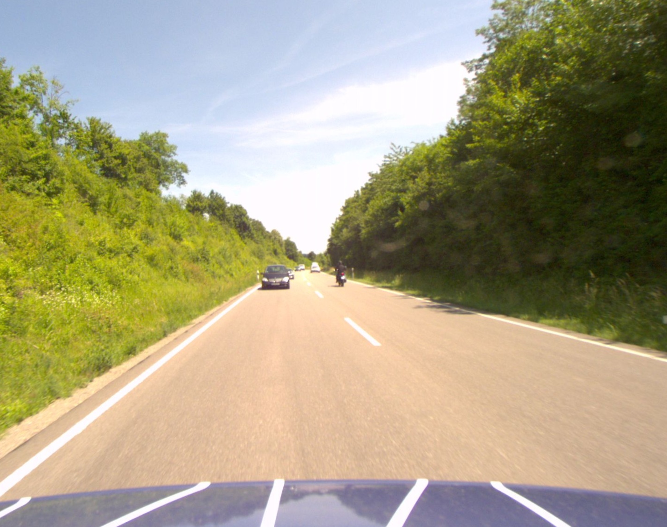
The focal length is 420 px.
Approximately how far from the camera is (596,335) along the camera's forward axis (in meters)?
9.94

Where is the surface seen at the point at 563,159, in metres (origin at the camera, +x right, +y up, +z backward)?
(7.89, 3.64, -16.11)

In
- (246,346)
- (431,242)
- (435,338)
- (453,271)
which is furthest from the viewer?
(431,242)

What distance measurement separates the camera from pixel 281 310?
51.6 feet

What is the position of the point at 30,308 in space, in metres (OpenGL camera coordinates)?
(-7.96, -1.17, -10.10)

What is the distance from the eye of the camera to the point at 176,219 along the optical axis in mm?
47793

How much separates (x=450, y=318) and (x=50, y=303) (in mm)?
11927

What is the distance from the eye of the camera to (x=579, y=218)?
52.0ft

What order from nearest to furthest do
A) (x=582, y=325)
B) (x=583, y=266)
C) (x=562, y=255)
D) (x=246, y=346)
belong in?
1. (x=246, y=346)
2. (x=582, y=325)
3. (x=583, y=266)
4. (x=562, y=255)

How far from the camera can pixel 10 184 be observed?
20.8 m

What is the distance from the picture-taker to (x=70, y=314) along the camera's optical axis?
1146 cm

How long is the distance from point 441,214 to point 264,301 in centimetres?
1539

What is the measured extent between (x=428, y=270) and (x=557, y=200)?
55.9ft

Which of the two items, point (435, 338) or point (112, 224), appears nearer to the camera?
point (435, 338)

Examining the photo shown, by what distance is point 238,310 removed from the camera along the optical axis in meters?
15.6

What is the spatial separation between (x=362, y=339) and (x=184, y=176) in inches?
2824

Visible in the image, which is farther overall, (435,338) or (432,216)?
(432,216)

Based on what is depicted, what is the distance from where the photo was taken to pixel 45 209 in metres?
20.3

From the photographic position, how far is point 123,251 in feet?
68.6

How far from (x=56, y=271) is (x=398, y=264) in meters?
33.0

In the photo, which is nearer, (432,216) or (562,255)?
(562,255)

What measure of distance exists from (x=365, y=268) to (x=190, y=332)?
54.4 meters

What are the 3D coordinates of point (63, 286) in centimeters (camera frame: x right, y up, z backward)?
(-923, -78, -1330)
